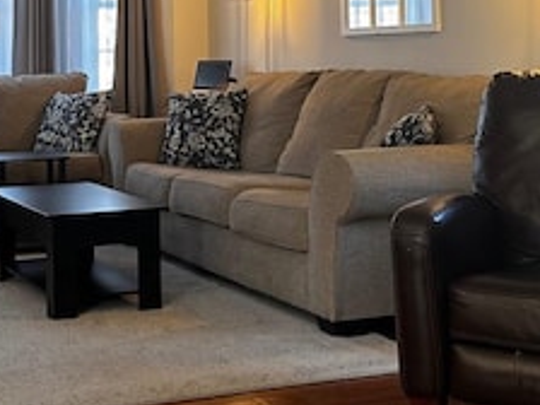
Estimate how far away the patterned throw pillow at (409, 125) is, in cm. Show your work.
Edge pixels: (380, 140), (438, 139)
Actual size: about 22.5 cm
Size in pixels = sqrt((438 - 380)^2 + (140 - 139)^2) = 58 px
Focal length: about 1090 px
Distance from the camera = focal length * actual size / size in pixels = 1090 * 22.5 / 58 = 422.8 cm
